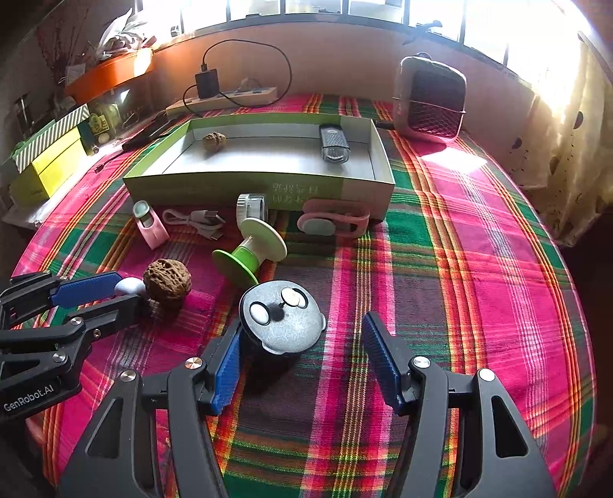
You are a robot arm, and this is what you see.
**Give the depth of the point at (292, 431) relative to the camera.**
About 3.5 in.

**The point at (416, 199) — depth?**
It's 7.7 in away.

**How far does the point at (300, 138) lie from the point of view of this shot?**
Depth: 10.4 in.

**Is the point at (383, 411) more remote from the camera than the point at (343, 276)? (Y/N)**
N

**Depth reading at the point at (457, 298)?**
About 5.3 in.

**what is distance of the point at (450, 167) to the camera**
It's 9.9 in away.

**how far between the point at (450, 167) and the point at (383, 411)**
I get 11.5 in.

